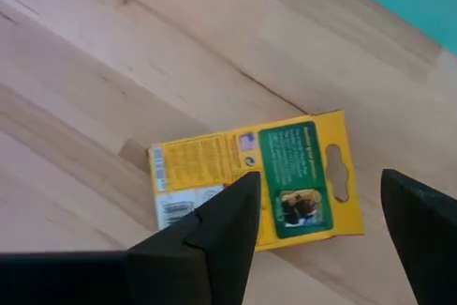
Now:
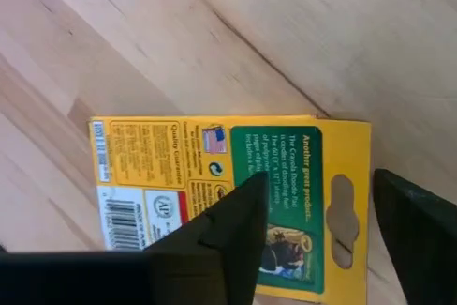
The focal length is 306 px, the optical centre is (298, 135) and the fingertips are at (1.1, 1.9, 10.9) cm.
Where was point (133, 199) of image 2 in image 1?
[186, 199]
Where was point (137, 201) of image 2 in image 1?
[189, 199]
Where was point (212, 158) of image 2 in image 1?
[246, 154]
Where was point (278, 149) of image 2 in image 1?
[289, 139]
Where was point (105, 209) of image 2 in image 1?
[163, 213]
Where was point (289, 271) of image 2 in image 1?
[309, 220]
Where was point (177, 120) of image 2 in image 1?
[219, 134]
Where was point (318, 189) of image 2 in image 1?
[318, 157]
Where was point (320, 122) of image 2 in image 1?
[313, 117]
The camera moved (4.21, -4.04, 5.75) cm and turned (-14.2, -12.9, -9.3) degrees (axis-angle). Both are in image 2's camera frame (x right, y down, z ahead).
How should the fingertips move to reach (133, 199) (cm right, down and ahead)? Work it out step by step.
Same point in image 1: (186, 199)
Lens distortion: small
Without the rotation = (186, 199) rotated by (14.2, 12.9, 9.3) degrees = (258, 109)
Shift in x = 258 − 133 = 125 px
Pixels from centre = 258 − 298 = -40 px
Depth = (focal length × move right − pixels from centre × move ahead) / shift = (306 × 4.21 − (-40) × 5.75) / 125 = (1288.26 − (-230)) / 125 = 1518.26 / 125 = 12.1 cm
Right of the camera = (x − centre x) × depth / focal length = (133 − 298) × 12.1 / 306 = -6.5 cm
Down from the camera = (y − centre y) × depth / focal length = (199 − 135) × 12.1 / 306 = 2.5 cm
Offset = (right, down, depth) − fingertips = (-6.5, 2.5, 12.1) − (1.1, 1.9, 10.9) = (-7.6, 0.6, 1.2) cm
Would closing now pinch that exact spot? no
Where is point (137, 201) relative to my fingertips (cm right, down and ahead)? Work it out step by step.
Same point in image 1: (189, 199)
Lens distortion: small
Without the rotation = (189, 199) rotated by (14.2, 12.9, 9.3) degrees = (261, 109)
Shift in x = 261 − 137 = 124 px
Pixels from centre = 261 − 298 = -37 px
Depth = (focal length × move right − pixels from centre × move ahead) / shift = (306 × 4.21 − (-37) × 5.75) / 124 = (1288.26 − (-212.75)) / 124 = 1501.01 / 124 = 12.1 cm
Right of the camera = (x − centre x) × depth / focal length = (137 − 298) × 12.1 / 306 = -6.4 cm
Down from the camera = (y − centre y) × depth / focal length = (201 − 135) × 12.1 / 306 = 2.6 cm
Offset = (right, down, depth) − fingertips = (-6.4, 2.6, 12.1) − (1.1, 1.9, 10.9) = (-7.5, 0.7, 1.2) cm
Would closing now pinch that exact spot? no
